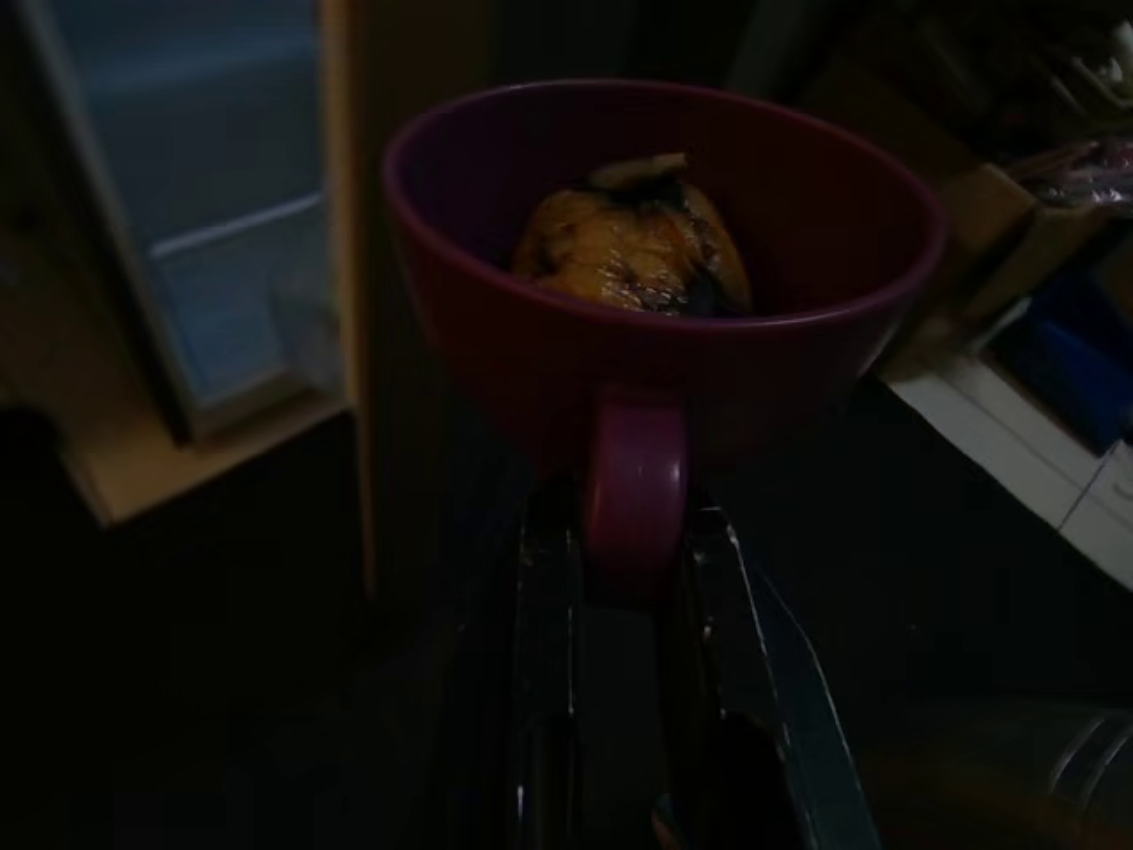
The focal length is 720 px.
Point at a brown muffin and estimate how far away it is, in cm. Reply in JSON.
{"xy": [631, 241], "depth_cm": 14.5}
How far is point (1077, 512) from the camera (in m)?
1.144
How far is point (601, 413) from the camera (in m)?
0.093
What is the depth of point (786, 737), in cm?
6.5
